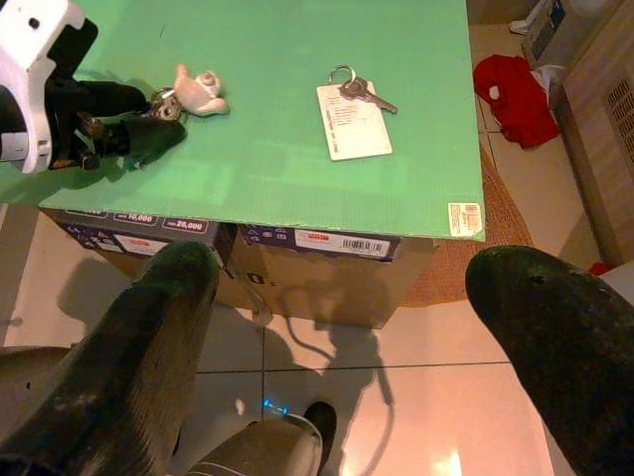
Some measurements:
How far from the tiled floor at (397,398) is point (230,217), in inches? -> 22.9 in
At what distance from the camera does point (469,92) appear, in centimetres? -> 35.9 cm
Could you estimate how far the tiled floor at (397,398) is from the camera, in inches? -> 29.6 in
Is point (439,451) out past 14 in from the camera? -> yes
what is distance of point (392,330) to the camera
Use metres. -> 0.801 m
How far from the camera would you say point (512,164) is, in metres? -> 0.930 m
